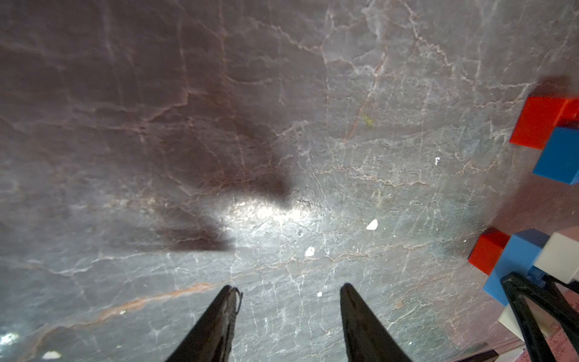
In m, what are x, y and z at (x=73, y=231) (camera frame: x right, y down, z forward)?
(-0.088, 0.020, 0.084)

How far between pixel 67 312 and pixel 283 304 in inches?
4.55

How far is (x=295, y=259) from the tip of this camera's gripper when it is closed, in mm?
37

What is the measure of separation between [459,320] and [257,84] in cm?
38.3

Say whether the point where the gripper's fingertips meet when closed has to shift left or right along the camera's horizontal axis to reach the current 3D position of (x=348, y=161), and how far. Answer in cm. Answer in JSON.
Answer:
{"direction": "right", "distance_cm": 3.4}

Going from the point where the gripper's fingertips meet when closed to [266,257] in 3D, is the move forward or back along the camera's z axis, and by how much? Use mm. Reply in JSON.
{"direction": "forward", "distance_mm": 28}

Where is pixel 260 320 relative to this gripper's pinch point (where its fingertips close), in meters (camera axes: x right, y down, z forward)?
(-0.019, 0.042, 0.048)

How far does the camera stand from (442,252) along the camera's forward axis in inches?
7.50

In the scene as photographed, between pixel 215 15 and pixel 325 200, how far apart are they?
9.5 cm

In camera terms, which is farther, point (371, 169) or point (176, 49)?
point (371, 169)

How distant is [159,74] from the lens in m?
0.07

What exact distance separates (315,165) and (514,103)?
154 millimetres

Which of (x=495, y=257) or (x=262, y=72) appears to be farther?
(x=495, y=257)

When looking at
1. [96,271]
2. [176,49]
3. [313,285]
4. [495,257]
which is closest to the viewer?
[176,49]

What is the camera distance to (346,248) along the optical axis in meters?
0.14

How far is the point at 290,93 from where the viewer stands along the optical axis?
90 millimetres

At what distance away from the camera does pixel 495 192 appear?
180 millimetres

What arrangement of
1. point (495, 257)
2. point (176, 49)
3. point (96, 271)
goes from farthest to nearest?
point (495, 257), point (96, 271), point (176, 49)

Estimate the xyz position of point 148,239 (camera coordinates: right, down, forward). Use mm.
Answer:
(-65, 26, 95)

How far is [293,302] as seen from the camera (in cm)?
14.8

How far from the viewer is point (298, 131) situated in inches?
3.88

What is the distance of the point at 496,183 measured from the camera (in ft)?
0.57

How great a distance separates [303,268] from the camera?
137 mm

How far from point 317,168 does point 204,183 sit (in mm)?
58

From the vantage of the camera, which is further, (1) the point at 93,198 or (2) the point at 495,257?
(2) the point at 495,257

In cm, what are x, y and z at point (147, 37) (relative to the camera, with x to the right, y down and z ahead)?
(-4.7, -4.5, 6.8)

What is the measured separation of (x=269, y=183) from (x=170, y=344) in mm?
114
